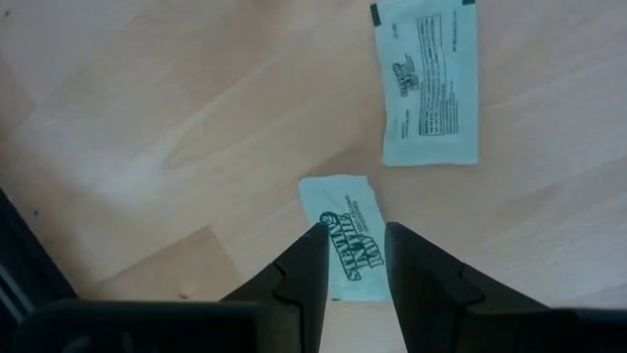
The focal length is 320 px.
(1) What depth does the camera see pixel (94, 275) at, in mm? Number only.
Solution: 185
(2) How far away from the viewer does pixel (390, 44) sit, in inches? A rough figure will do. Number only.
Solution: 5
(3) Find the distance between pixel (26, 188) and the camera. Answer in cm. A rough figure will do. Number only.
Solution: 18
